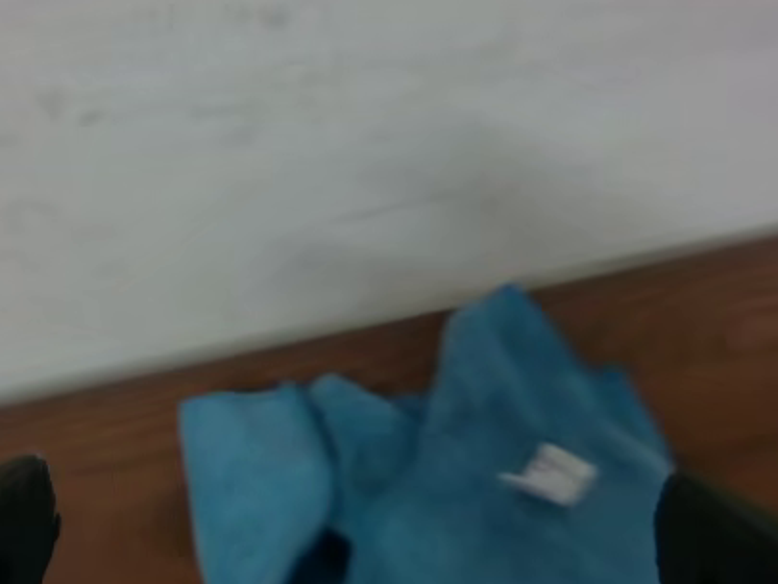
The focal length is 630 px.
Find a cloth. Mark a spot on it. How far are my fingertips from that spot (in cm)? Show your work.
Where the fingertips would meet: at (350, 514), depth ≈ 9.5 cm
Cloth: at (367, 535), depth ≈ 23.4 cm
Forward = object depth − fingertip depth = 23.4 − 9.5 = 13.9 cm
Right of the fingertips ≈ 0.6 cm
Down from the fingertips ≈ 5.9 cm
Straight-line distance = √(forward² + right² + down²) = √(13.9² + 0.6² + 5.9²) = 15.1 cm
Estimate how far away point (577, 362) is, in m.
0.311
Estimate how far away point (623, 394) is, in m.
0.283
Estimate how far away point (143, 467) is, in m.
0.298
